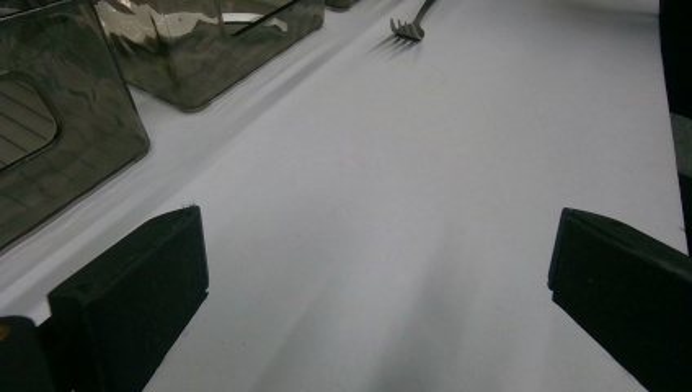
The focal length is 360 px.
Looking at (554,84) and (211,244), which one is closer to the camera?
(211,244)

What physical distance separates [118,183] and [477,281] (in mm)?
176

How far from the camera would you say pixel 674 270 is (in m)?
0.062

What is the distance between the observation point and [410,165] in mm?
197

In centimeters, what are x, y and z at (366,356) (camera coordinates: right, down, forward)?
(0.8, 6.0, 13.1)

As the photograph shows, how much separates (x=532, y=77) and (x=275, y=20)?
19.3 centimetres

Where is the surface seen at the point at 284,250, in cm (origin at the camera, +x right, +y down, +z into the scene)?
(-2.7, 2.4, 15.7)

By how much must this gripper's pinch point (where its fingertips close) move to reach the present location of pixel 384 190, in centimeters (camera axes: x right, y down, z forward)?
(1.0, -1.1, 7.0)

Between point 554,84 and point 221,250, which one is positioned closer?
point 221,250

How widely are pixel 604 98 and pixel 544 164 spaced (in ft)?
0.336

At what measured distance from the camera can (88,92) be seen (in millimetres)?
146

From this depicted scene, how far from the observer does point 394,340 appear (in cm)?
13.6

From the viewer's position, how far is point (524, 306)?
0.149 m

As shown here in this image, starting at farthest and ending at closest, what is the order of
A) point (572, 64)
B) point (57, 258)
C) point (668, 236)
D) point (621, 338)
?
point (572, 64), point (668, 236), point (57, 258), point (621, 338)

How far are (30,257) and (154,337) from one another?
0.127 m

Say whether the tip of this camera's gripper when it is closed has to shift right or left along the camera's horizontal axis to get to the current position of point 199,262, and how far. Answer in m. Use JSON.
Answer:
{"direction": "left", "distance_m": 0.041}

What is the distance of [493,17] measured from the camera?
1.083ft

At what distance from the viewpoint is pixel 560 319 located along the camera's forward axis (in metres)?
0.146

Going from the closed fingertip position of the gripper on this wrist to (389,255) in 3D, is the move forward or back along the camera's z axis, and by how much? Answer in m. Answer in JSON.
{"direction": "forward", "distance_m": 0.046}

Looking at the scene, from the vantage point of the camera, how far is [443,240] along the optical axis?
0.548 feet

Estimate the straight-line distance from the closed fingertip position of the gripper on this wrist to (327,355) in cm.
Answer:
5.6

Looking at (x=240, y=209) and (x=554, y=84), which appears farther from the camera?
(x=554, y=84)

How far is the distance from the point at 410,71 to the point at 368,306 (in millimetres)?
183

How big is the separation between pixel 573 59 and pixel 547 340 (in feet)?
0.826

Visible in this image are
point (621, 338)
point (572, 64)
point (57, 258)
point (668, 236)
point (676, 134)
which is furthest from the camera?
point (572, 64)

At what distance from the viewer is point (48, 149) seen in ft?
0.462

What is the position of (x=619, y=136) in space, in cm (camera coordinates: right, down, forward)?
(17.8, -3.9, 22.9)
